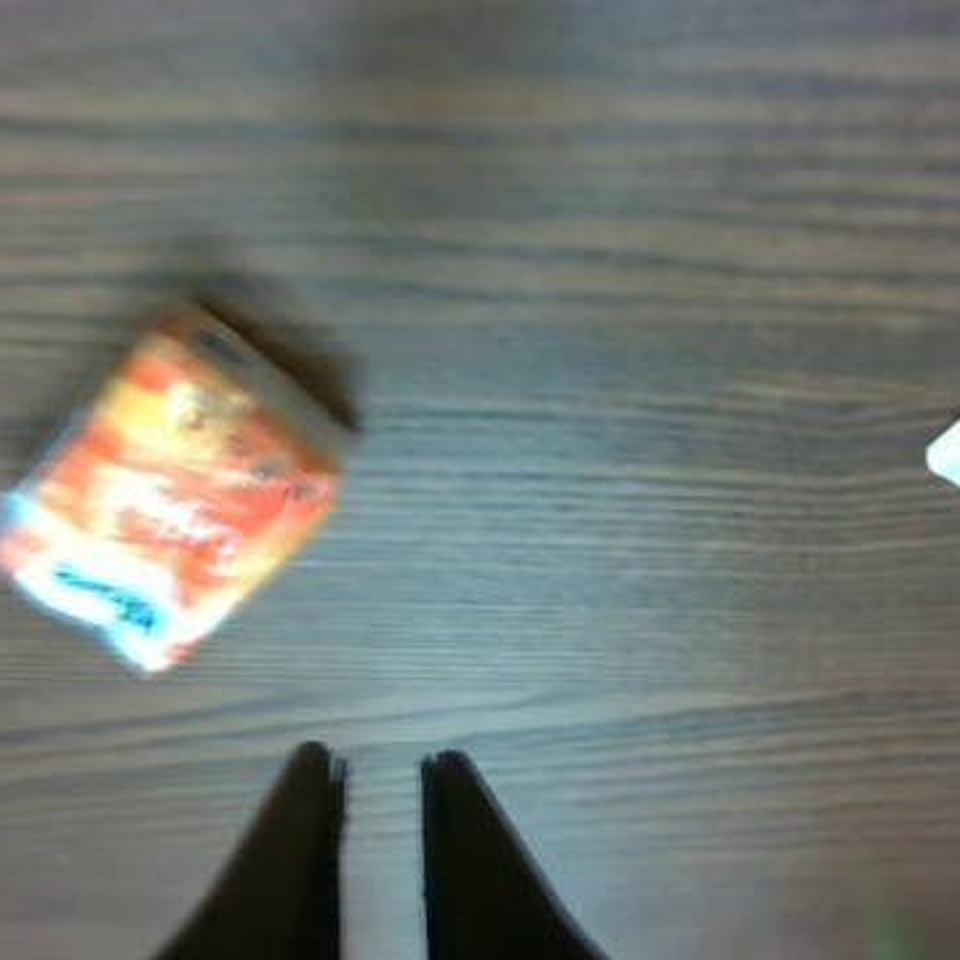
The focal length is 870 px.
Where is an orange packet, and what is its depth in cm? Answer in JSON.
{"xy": [174, 497], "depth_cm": 18.0}
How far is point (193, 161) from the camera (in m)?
0.174
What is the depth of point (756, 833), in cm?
27.5
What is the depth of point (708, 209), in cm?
17.3
